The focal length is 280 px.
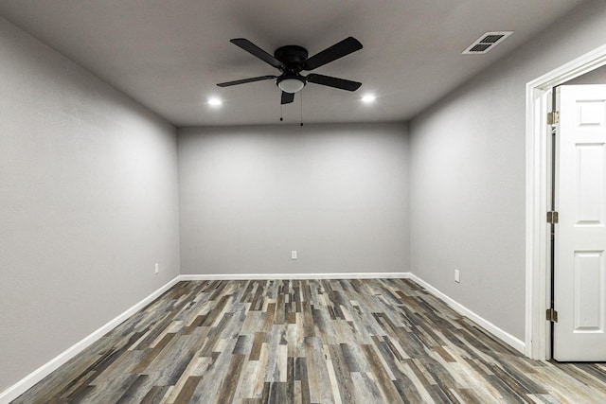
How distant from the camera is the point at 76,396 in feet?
5.99

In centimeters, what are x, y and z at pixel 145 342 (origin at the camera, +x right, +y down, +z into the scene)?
(-142, 127, 253)

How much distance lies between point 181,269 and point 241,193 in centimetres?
161

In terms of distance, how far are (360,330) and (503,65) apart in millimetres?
2753

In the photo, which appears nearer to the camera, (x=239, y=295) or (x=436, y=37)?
(x=436, y=37)

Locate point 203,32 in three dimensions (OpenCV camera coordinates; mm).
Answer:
(-734, -1245, 2062)

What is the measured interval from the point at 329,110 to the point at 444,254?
2430 mm

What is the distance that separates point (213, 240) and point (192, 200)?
0.76 m

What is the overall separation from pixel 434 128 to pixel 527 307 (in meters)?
2.38

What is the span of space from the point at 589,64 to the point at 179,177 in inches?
191

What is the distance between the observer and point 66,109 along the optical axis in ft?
7.80

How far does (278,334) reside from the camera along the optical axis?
8.68 feet

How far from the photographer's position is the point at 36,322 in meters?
2.02

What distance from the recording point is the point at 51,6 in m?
1.75

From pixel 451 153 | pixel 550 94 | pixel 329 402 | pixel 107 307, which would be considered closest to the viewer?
pixel 329 402

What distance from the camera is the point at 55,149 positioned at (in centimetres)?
225

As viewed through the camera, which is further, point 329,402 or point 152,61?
point 152,61

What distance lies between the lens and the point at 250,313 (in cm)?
316

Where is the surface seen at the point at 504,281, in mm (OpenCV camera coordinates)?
(1796, 710, 2506)

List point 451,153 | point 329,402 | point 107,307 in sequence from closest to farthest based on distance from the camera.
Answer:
1. point 329,402
2. point 107,307
3. point 451,153

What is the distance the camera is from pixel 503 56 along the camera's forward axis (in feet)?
8.08

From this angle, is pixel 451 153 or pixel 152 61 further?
pixel 451 153

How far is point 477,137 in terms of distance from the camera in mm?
2861
